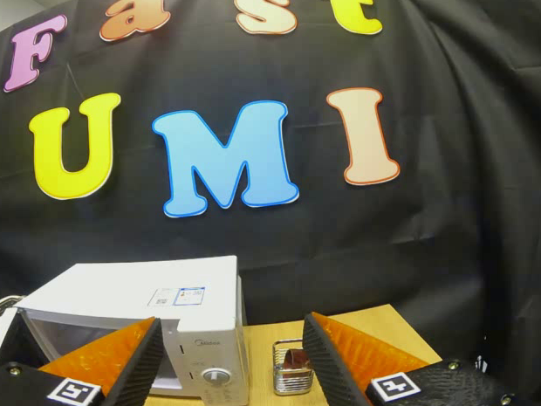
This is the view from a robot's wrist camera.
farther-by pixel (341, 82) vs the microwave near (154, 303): 331 millimetres
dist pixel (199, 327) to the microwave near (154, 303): 109 millimetres
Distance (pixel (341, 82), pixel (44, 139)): 844 millimetres
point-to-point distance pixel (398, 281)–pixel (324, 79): 681 millimetres
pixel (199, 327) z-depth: 315 millimetres
